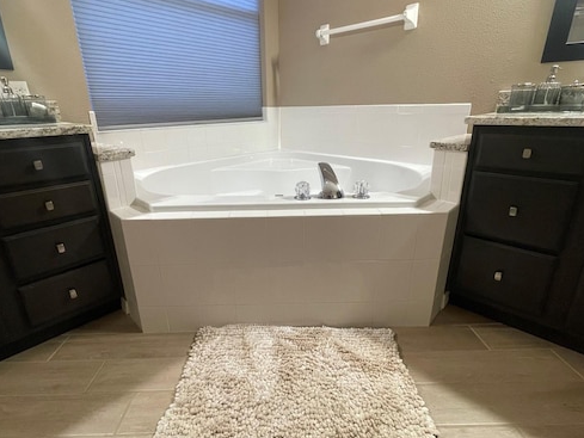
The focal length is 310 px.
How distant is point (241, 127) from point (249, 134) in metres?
0.08

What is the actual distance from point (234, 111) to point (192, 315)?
1.55m

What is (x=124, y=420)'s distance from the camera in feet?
3.14

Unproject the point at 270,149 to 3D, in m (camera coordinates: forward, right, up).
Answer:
(2.47, -0.18, 0.56)

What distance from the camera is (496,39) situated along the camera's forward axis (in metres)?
1.53

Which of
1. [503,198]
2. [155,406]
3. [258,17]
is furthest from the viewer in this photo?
[258,17]

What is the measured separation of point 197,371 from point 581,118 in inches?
59.7

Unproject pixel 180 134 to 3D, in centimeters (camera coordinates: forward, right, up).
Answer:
(197, -72, 55)

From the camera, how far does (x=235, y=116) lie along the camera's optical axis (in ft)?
7.54

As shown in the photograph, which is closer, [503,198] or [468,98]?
[503,198]

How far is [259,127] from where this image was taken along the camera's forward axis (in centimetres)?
237

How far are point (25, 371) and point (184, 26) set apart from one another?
1.98m

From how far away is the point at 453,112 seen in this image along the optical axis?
5.65ft

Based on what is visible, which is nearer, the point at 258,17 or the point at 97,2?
the point at 97,2

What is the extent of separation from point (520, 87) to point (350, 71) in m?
0.96

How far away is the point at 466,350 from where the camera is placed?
4.06ft

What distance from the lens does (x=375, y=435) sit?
0.91 metres

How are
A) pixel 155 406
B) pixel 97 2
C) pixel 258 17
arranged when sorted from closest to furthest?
1. pixel 155 406
2. pixel 97 2
3. pixel 258 17

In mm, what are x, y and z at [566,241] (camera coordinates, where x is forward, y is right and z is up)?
(1120, 955, -77)

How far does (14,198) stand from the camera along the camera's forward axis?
1.06m

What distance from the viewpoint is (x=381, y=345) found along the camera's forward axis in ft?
4.06

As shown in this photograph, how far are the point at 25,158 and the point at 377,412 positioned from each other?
4.71 feet

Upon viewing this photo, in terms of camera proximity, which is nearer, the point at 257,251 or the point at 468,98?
the point at 257,251
